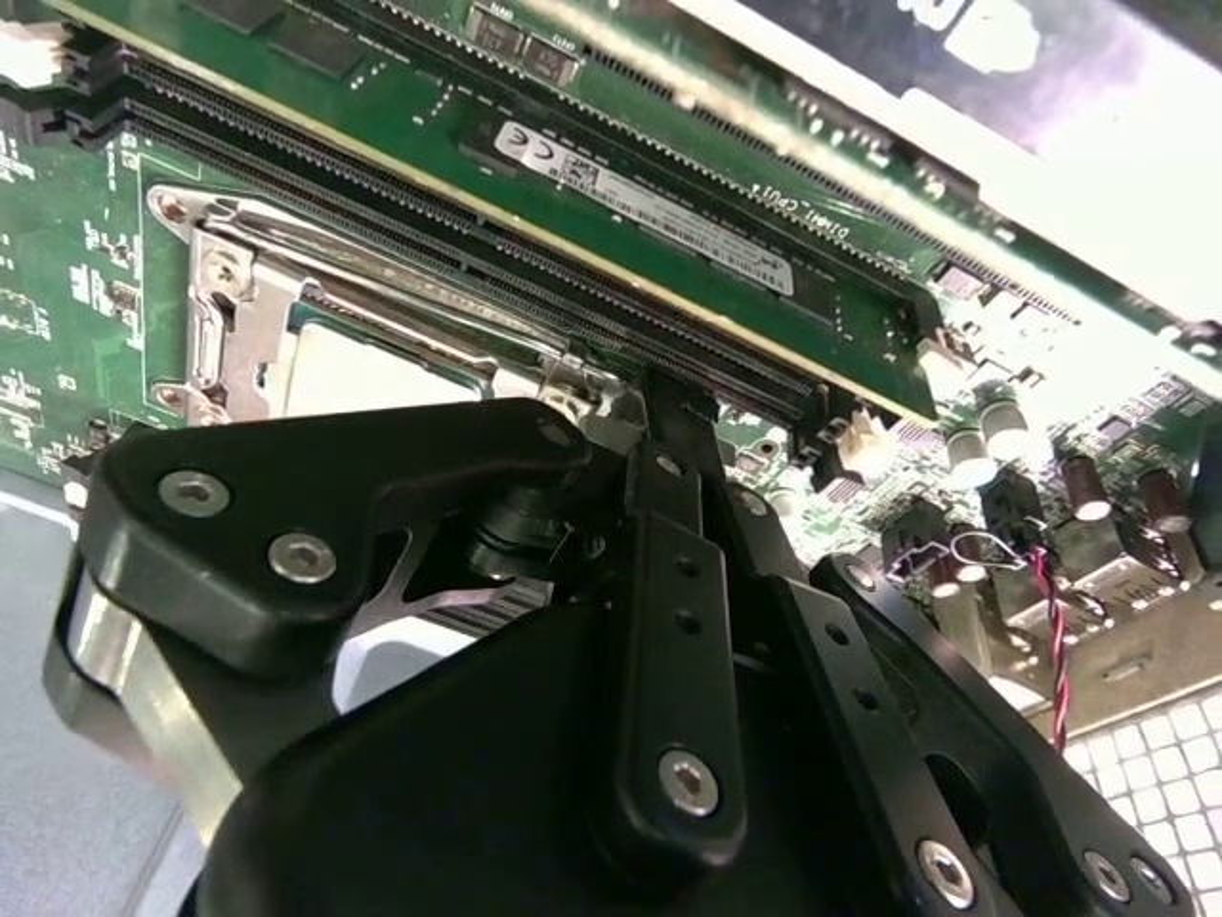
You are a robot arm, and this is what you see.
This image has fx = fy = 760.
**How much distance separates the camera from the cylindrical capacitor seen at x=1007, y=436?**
The depth is 0.141 m.

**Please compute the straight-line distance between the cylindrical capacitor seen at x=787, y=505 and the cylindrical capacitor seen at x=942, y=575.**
They're about 0.038 m apart.

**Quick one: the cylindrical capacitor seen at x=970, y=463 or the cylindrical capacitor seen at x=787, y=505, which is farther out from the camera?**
The cylindrical capacitor seen at x=787, y=505 is more distant.

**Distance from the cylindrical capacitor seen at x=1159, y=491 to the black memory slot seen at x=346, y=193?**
~0.165 m

